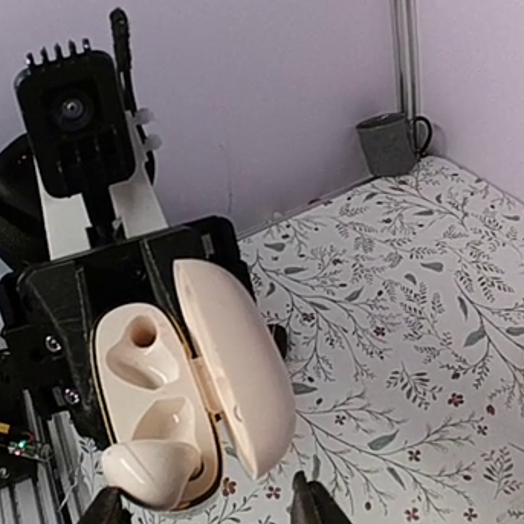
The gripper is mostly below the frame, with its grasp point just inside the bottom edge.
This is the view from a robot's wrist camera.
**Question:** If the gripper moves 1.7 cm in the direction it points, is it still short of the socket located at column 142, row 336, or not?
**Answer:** Yep

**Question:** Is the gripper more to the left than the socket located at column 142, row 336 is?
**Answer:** Nope

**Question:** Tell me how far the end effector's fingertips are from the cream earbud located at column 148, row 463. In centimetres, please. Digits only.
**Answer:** 1.6

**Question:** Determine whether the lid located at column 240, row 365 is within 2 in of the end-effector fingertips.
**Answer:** Yep

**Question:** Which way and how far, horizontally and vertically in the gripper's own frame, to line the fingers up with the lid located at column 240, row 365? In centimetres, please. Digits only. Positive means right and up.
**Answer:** 0.6, 2.2

